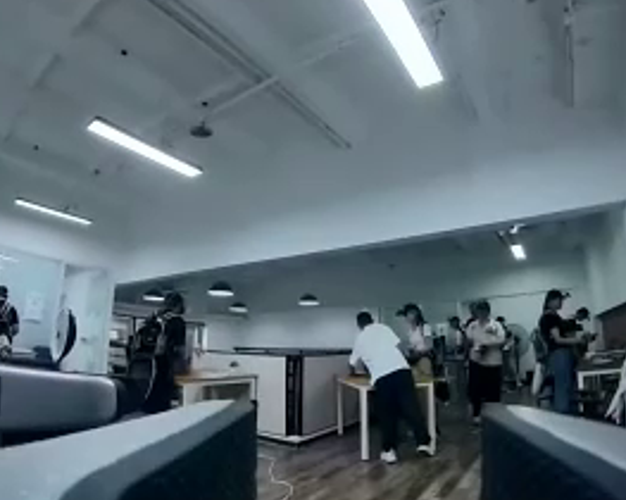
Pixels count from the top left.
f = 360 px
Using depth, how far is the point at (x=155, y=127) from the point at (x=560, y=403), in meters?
5.91
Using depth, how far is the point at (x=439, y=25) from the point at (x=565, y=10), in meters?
0.90
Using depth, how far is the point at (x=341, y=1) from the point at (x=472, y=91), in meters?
1.45
